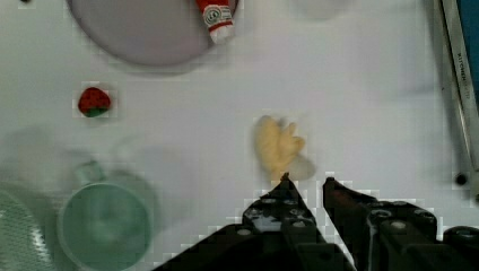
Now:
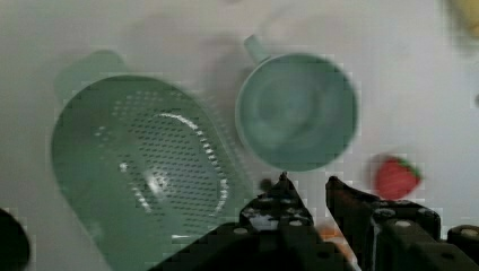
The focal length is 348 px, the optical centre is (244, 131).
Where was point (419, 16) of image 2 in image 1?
out of view
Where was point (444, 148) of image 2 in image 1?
out of view
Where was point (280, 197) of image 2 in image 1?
on the gripper
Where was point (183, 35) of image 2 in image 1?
out of view
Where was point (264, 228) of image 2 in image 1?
on the gripper
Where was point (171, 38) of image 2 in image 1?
out of view
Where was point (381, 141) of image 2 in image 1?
out of view
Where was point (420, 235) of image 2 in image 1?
on the gripper
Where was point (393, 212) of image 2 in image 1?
on the gripper
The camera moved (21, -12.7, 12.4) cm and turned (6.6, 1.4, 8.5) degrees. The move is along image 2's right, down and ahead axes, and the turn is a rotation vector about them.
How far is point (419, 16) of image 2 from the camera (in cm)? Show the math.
Match in image 1: out of view, so can't triangulate
Depth by eye ≈ 42.4 cm
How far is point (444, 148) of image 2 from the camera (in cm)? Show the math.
Match in image 1: out of view, so can't triangulate
Depth by eye ≈ 40.8 cm
